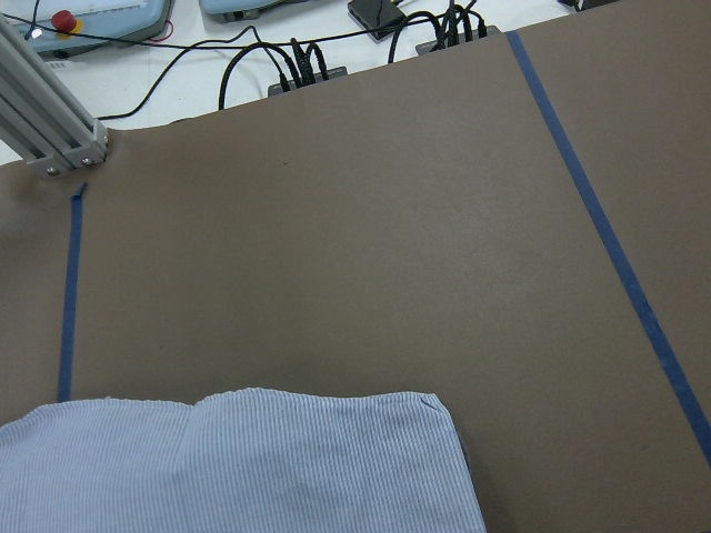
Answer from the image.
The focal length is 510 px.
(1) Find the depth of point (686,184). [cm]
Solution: ~36.0 cm
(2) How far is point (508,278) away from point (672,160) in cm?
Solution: ~15.2 cm
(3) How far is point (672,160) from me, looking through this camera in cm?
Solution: ~37.1 cm
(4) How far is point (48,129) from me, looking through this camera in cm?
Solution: ~41.3 cm
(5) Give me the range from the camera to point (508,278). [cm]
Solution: ~35.1 cm
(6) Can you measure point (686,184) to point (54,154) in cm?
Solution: ~49.6 cm
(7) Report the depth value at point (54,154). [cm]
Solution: ~43.7 cm
